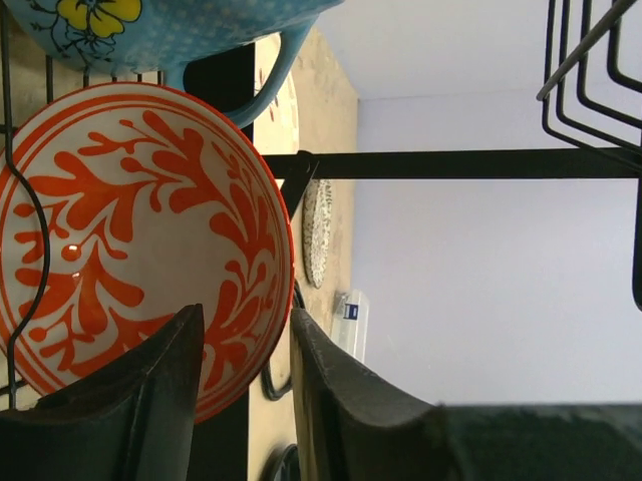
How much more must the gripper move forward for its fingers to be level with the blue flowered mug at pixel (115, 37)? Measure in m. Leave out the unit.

0.066

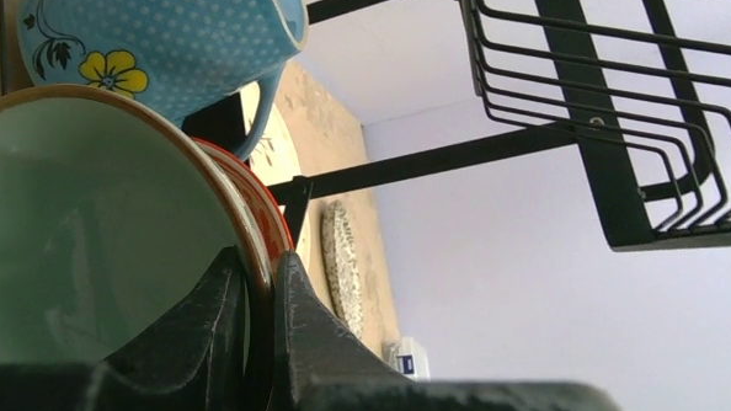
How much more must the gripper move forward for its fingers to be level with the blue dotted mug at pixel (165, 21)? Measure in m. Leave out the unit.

0.099

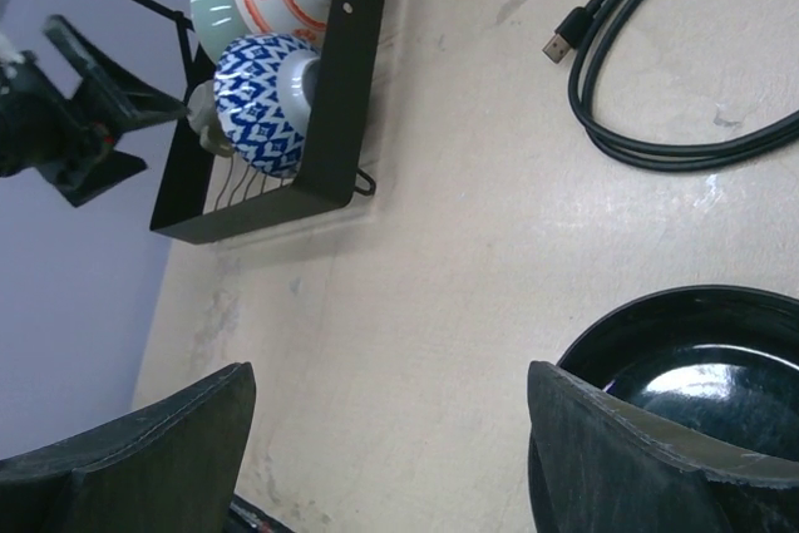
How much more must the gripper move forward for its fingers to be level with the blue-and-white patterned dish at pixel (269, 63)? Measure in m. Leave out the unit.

0.290

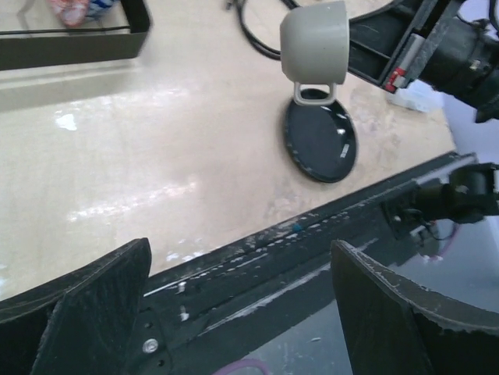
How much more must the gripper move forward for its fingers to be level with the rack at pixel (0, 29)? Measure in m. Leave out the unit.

0.247

